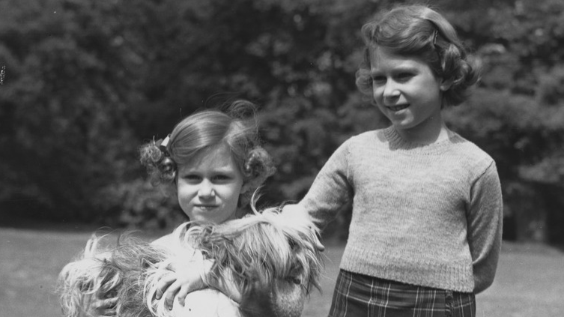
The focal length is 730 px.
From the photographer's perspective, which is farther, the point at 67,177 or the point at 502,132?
the point at 67,177

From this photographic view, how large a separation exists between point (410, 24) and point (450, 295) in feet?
3.13

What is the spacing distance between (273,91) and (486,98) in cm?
614

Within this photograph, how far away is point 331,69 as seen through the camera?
2042 cm

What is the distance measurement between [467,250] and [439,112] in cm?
51

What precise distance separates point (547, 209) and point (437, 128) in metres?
18.5

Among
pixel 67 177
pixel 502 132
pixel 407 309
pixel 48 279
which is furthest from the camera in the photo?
pixel 67 177

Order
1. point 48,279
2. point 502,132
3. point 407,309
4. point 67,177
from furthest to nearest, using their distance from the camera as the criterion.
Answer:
1. point 67,177
2. point 502,132
3. point 48,279
4. point 407,309

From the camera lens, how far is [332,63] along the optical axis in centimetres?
2047

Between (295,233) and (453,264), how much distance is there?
0.71 metres

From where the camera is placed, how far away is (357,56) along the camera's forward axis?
18.3 m

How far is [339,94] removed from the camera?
20.3 metres

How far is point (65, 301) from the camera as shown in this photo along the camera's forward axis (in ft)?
7.85

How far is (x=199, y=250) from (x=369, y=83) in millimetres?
1053

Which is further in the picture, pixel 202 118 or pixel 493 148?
pixel 493 148

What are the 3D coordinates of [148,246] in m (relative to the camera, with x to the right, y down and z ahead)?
(-0.42, 0.27, 2.30)

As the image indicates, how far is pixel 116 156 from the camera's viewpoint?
21.4m

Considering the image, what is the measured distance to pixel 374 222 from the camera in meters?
2.60

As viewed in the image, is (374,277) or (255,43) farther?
(255,43)

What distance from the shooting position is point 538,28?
58.5ft

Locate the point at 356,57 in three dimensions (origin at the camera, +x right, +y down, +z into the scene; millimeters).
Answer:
(1860, -2536, 18360)

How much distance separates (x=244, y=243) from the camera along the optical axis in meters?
2.06

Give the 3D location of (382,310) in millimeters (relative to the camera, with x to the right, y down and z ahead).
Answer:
(351, 532, 2559)
